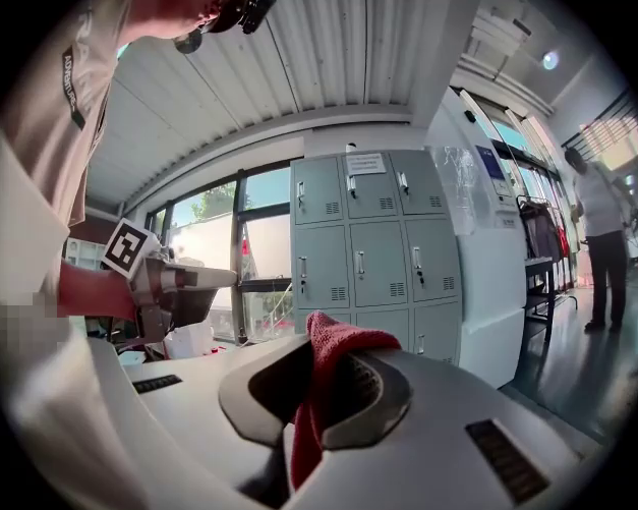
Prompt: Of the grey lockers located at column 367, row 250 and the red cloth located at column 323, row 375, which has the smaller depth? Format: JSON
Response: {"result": "red cloth"}

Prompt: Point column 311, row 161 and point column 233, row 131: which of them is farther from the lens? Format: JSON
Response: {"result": "point column 233, row 131"}

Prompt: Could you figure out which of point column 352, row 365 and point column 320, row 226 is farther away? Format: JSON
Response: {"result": "point column 320, row 226"}

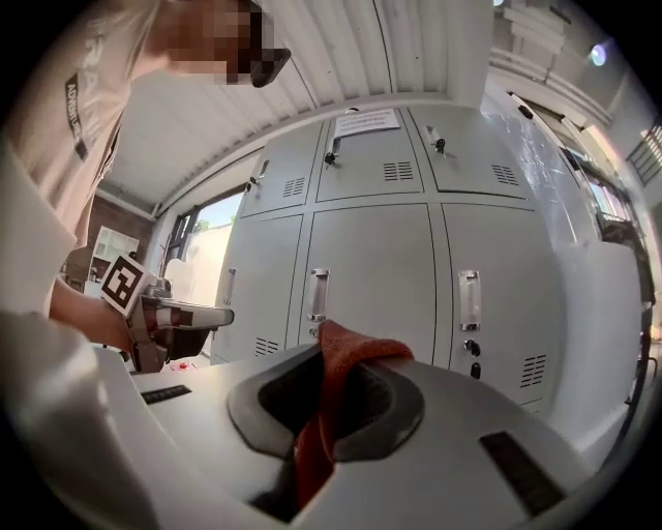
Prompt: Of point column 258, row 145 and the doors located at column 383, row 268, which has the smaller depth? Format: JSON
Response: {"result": "doors located at column 383, row 268"}

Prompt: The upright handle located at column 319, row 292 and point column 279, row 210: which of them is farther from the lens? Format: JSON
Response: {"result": "point column 279, row 210"}

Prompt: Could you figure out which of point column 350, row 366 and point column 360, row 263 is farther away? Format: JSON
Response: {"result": "point column 360, row 263"}

